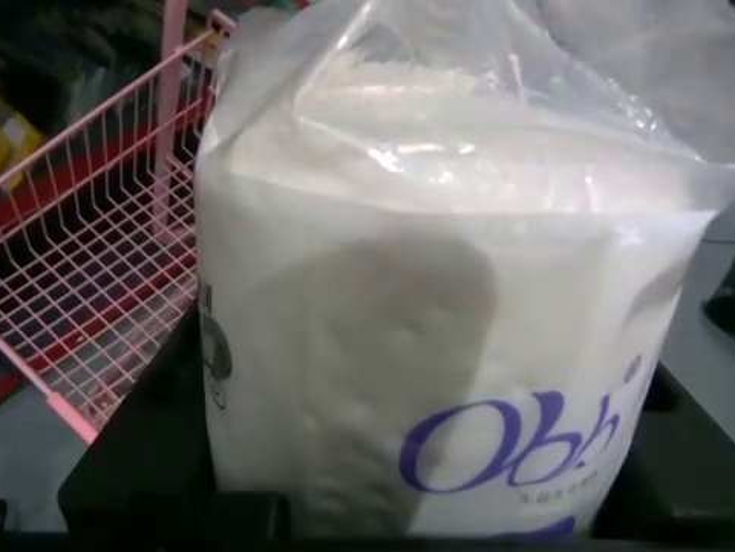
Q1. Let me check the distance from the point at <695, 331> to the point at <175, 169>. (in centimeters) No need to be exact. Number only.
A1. 159

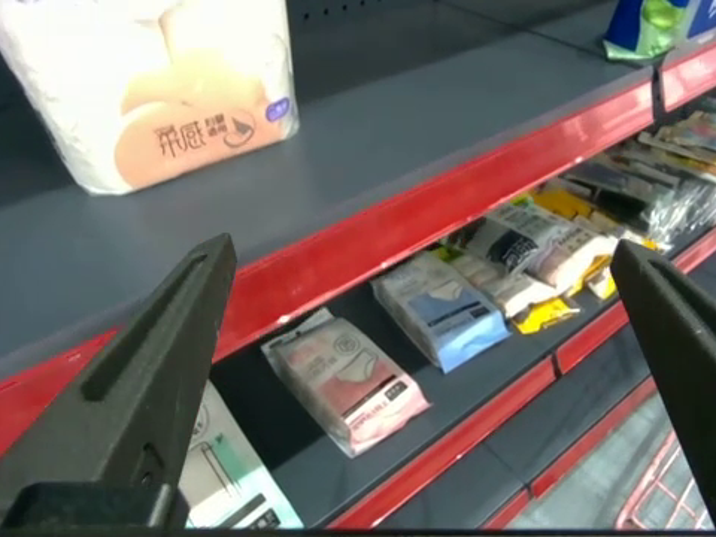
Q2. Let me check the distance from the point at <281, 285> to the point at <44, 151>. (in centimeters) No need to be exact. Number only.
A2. 23

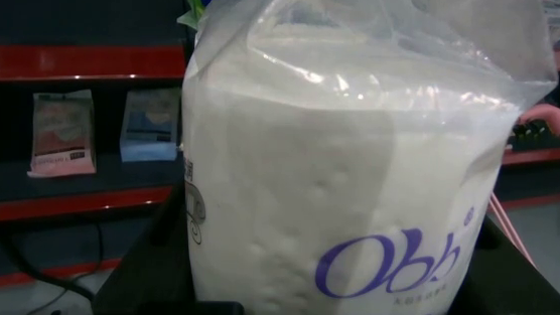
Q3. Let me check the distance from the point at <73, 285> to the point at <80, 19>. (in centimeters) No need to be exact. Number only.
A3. 90

